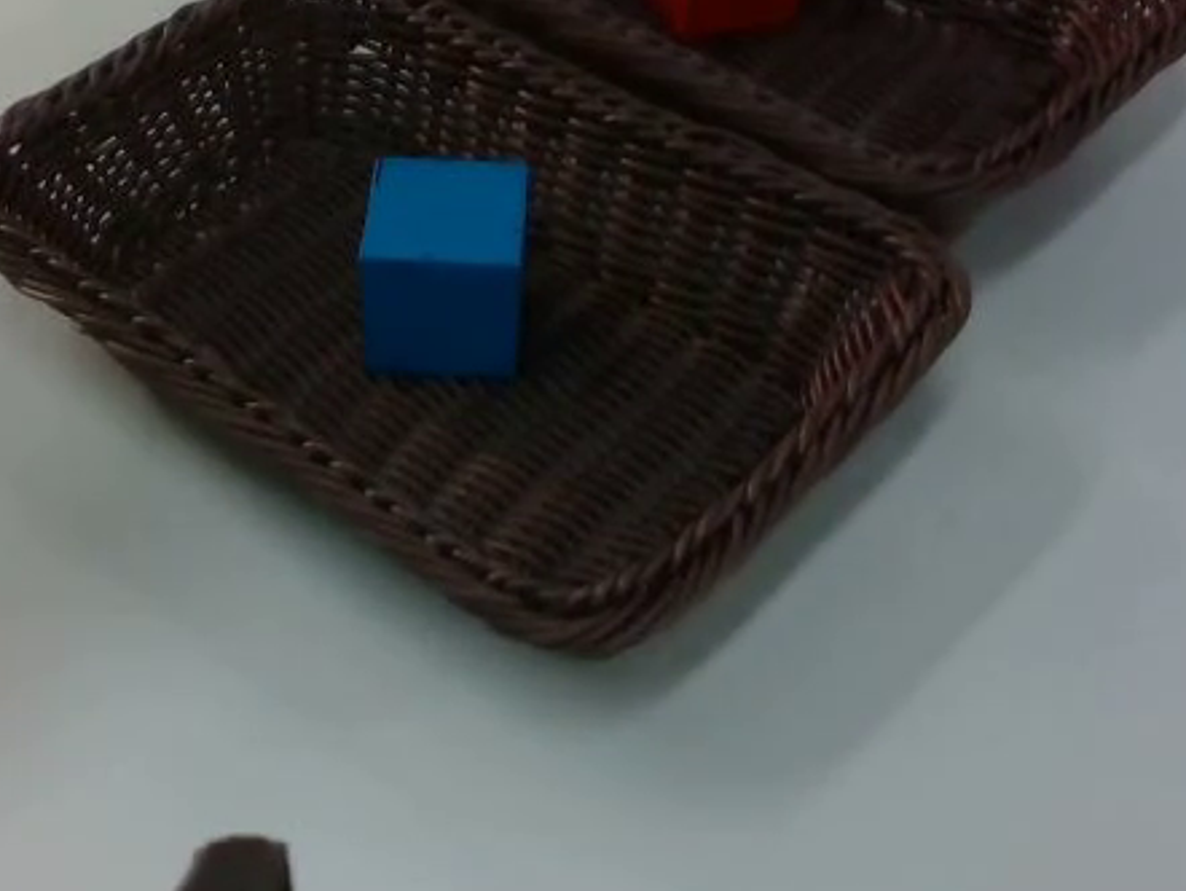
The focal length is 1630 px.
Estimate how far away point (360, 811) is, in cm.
44.6
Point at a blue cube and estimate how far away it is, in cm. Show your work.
Pixel: (446, 221)
Edge pixels: (438, 373), (446, 159)
Size in pixels = √((446 − 438)² + (373 − 159)²) = 214 px
Real size ≈ 6.9 cm
Depth = focal length × real size / size in pixels = 1630 × 6.9 / 214 = 52.6 cm
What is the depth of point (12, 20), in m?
0.708
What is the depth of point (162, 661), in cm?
48.2
